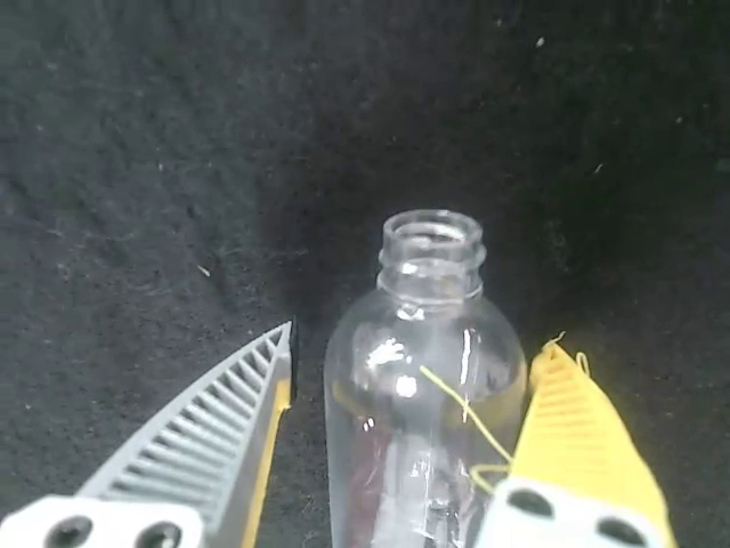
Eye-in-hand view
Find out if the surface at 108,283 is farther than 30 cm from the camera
No
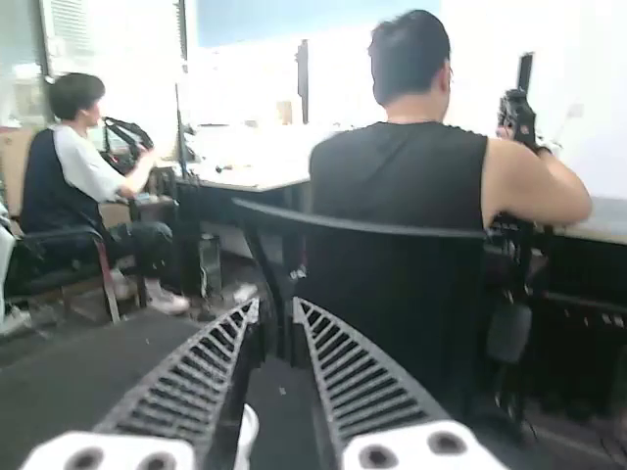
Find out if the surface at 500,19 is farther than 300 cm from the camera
No
